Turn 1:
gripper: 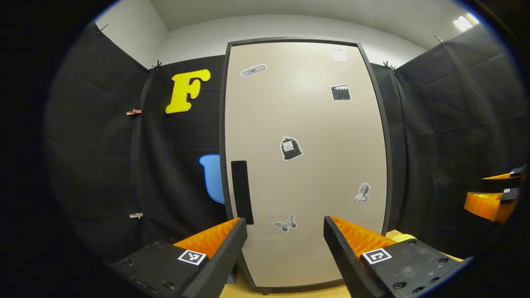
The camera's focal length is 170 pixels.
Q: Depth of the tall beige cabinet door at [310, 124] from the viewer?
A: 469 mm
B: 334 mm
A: B
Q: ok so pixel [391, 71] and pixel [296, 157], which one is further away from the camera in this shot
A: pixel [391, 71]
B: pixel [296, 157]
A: A
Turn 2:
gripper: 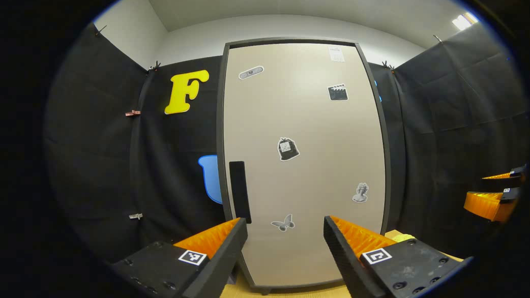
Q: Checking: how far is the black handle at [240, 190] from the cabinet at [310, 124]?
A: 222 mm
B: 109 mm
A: A
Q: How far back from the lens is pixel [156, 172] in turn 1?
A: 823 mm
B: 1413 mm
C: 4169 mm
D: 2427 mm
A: A
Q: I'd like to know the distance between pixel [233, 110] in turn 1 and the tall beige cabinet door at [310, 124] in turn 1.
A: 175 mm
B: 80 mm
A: A
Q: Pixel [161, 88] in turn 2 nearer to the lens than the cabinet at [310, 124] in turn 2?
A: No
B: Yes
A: A
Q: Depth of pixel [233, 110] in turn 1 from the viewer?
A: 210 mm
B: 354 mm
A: B
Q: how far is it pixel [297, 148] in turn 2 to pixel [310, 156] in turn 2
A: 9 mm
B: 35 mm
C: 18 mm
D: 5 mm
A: B
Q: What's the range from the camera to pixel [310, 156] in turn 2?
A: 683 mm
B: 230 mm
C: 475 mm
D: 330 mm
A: D
